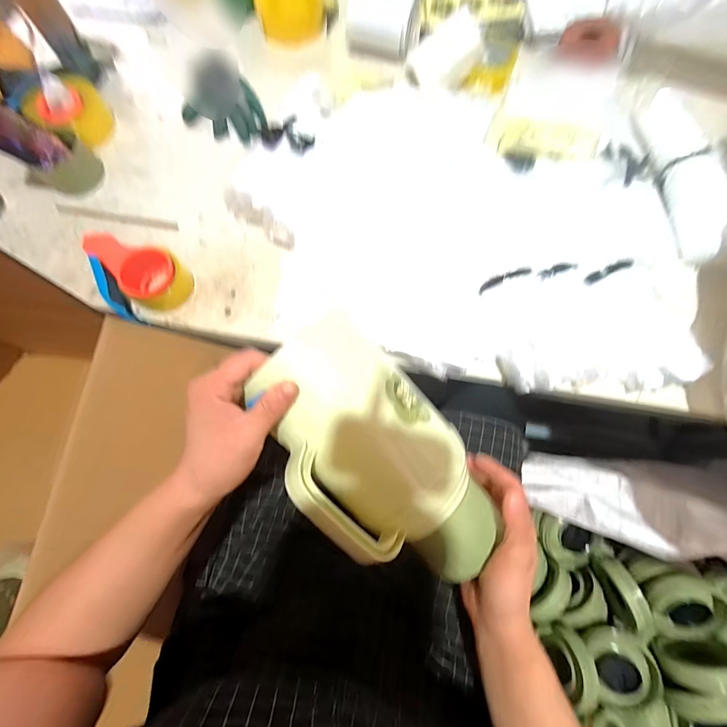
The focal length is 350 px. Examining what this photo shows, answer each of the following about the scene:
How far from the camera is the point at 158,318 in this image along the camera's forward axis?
553 mm

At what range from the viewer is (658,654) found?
69.8 cm

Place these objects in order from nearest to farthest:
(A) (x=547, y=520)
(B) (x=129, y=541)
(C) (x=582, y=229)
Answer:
(B) (x=129, y=541), (C) (x=582, y=229), (A) (x=547, y=520)

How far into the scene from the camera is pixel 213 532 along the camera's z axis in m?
0.45

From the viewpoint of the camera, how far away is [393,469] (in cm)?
30.0

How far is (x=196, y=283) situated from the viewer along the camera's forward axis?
57.1cm

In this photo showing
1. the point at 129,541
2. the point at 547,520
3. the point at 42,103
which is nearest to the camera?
the point at 129,541

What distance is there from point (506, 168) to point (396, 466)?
55.5 centimetres

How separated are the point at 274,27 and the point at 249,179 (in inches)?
15.66

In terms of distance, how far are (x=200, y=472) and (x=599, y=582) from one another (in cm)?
91.2

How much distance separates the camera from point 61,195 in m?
0.62

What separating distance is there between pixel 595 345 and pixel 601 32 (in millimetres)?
608

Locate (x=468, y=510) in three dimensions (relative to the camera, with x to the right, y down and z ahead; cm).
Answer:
(10.0, 14.0, 33.4)

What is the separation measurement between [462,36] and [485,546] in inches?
31.63

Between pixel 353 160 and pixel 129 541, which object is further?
pixel 353 160

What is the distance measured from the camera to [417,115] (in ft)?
2.06

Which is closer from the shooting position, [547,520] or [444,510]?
[444,510]

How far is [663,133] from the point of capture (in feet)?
1.96

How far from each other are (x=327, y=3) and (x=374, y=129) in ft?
1.27

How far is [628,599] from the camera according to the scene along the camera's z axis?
0.70m

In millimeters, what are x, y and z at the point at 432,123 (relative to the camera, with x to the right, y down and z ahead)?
(122, -425, 624)

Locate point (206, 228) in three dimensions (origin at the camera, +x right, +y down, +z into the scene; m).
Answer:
(-0.269, -0.231, 0.604)

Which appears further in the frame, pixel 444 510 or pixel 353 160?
pixel 353 160
